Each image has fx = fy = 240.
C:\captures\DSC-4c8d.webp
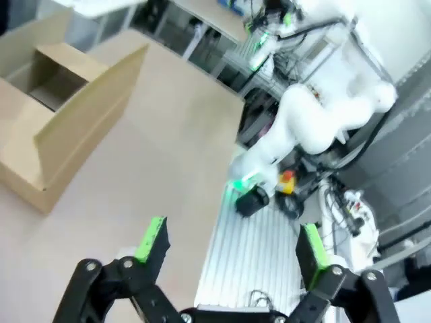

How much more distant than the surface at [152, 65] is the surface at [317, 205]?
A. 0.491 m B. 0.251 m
B
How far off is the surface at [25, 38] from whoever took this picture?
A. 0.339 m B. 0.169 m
A
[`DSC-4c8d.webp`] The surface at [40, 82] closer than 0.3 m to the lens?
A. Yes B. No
B
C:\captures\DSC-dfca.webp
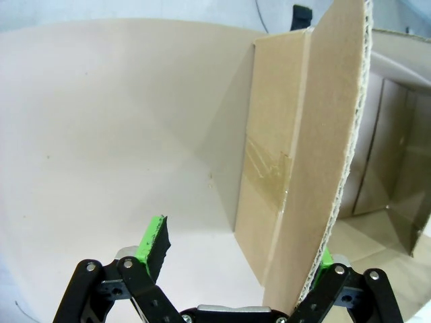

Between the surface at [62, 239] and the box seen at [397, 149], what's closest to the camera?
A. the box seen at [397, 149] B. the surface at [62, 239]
B
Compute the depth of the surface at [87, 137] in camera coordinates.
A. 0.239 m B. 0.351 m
A
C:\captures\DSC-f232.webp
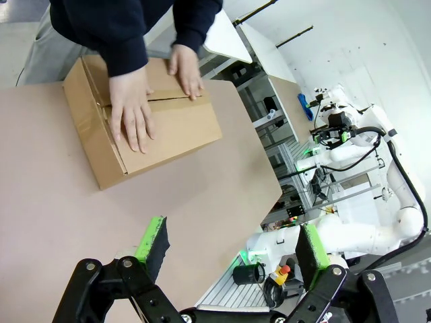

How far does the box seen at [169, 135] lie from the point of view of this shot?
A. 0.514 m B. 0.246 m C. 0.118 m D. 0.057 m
A
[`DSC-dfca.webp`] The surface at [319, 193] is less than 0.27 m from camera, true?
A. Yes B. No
A
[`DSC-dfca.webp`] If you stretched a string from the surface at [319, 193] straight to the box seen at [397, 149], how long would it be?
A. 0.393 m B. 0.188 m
A
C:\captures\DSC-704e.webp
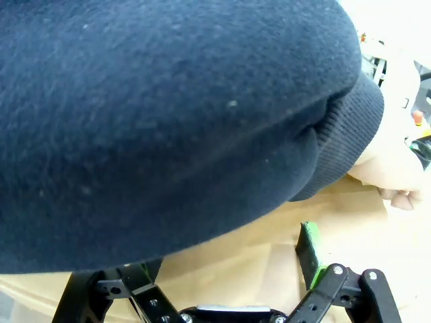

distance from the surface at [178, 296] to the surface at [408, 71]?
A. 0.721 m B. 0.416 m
A
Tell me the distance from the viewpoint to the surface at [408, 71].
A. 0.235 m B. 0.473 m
B
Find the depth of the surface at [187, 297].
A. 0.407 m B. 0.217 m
B
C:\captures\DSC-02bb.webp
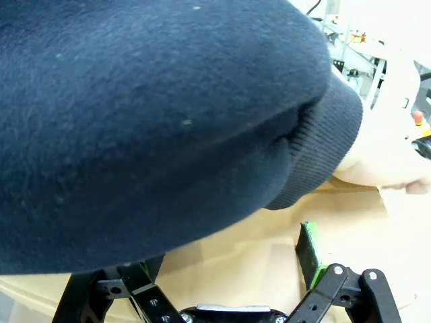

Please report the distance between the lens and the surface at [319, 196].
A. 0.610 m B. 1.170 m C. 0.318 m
C
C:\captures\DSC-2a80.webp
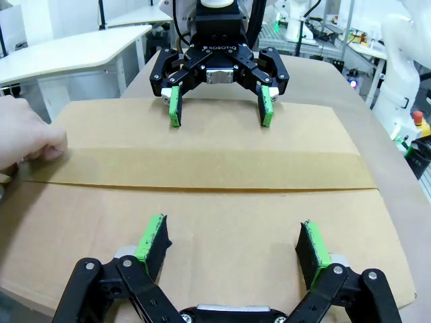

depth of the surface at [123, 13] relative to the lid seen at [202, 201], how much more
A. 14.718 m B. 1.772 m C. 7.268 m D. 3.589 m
B
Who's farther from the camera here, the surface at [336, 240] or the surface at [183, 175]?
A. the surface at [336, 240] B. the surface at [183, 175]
B
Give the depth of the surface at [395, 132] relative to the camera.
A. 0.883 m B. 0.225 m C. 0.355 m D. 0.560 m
D
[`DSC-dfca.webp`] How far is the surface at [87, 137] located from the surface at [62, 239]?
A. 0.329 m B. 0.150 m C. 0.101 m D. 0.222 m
B
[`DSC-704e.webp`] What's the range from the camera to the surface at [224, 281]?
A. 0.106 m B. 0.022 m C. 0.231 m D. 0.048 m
C
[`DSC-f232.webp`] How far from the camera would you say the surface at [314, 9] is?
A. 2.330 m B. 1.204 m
A
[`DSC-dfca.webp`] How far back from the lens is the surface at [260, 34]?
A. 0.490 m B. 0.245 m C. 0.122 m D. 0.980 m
B
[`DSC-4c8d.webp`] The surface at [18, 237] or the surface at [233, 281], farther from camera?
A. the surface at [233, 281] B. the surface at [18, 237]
A
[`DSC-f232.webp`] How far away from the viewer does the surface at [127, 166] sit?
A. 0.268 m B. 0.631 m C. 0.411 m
C
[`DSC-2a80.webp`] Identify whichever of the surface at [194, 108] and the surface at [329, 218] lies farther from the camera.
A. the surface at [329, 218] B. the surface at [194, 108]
B
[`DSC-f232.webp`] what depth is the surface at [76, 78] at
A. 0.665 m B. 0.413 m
B
